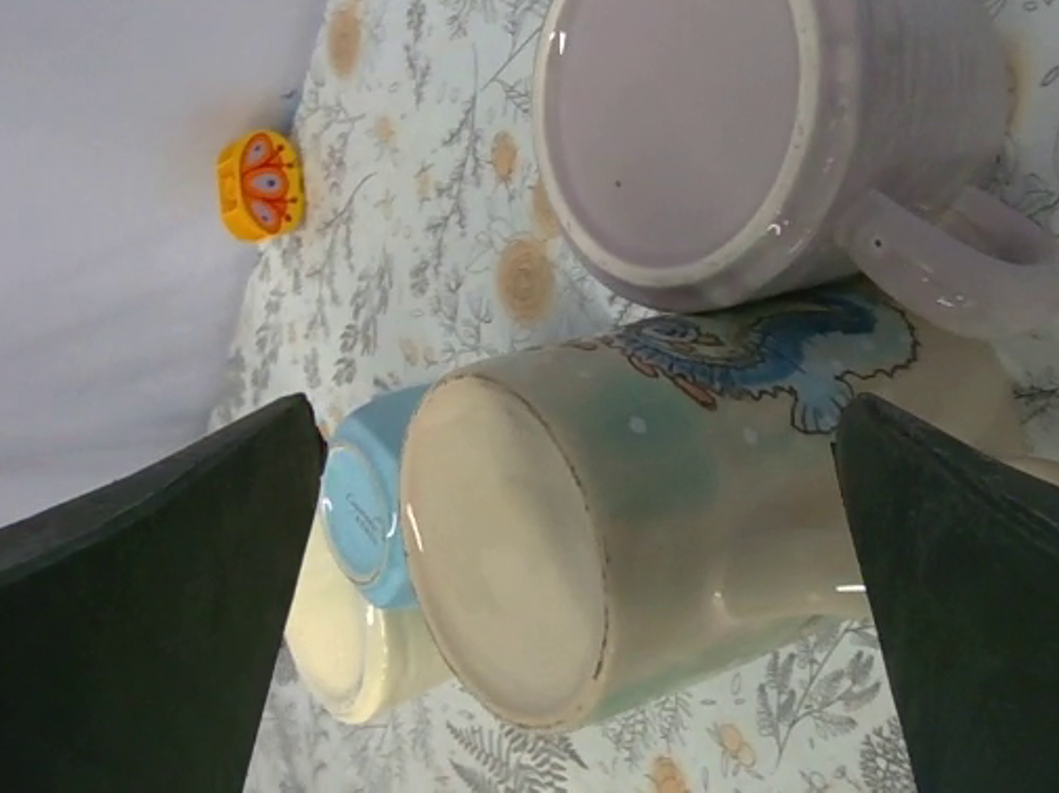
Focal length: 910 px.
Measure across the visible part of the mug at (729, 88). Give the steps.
True size ~ 12.2 cm
Endpoints: (534, 72), (1009, 113)
Size in the image = sqrt((1009 - 534)**2 + (113 - 72)**2) = 477 px
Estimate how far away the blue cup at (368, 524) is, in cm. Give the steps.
True size ~ 6.5 cm
Endpoints: (366, 598), (374, 399)
Size in the image = sqrt((374 - 366)**2 + (598 - 399)**2) = 199 px
Depth = focal length * true size / size in the image = 910 * 6.5 / 199 = 29.7 cm
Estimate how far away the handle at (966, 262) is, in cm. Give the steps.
True size ~ 4.9 cm
Endpoints: (861, 199), (1055, 316)
Size in the image = sqrt((1055 - 861)**2 + (316 - 199)**2) = 227 px
Depth = focal length * true size / size in the image = 910 * 4.9 / 227 = 19.6 cm
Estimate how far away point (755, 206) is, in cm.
19.3
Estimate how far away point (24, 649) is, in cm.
7.1
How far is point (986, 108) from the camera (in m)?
0.222
